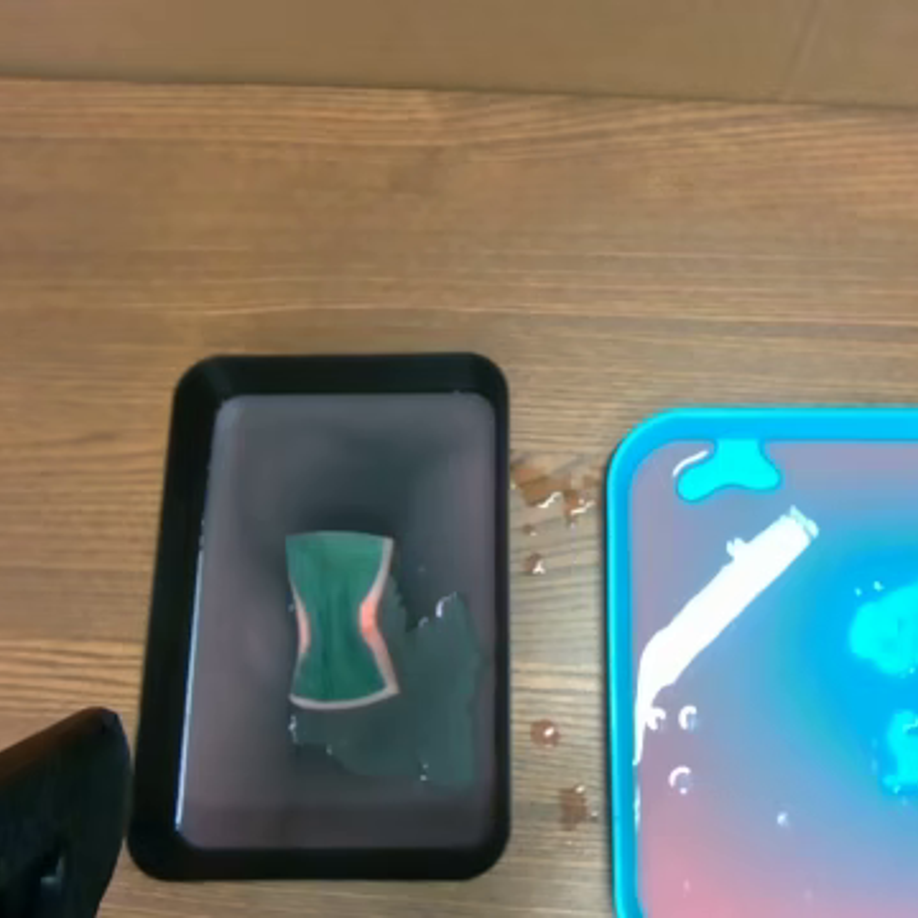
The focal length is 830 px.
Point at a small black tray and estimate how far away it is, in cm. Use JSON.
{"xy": [200, 613], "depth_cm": 46.4}
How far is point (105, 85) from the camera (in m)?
0.56
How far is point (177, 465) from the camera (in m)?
0.47
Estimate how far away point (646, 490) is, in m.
0.48
